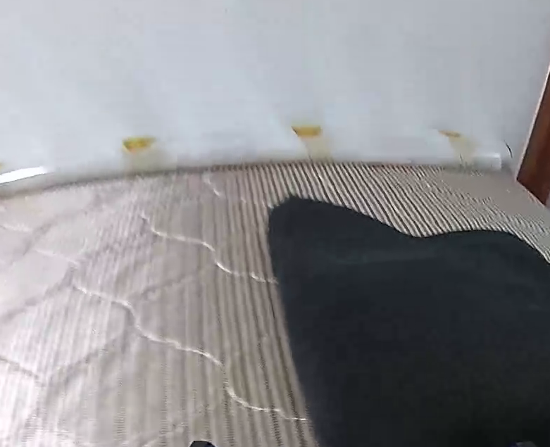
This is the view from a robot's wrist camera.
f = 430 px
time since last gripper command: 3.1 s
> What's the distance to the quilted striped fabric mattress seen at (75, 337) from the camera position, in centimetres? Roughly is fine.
Roughly 33 cm.
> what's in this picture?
A dark piece of soft-looking material lies on a striped quilted mattress next to a pale wall with yellowish marks along it.
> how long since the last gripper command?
3.1 s
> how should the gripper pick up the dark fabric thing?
Pinch a raised edge or corner gently and lift slowly so you don't grab the surface underneath.
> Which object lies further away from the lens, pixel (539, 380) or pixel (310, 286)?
Looks like pixel (310, 286).
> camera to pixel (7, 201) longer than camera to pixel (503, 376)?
yes
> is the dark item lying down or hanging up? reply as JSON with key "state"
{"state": "lying down"}
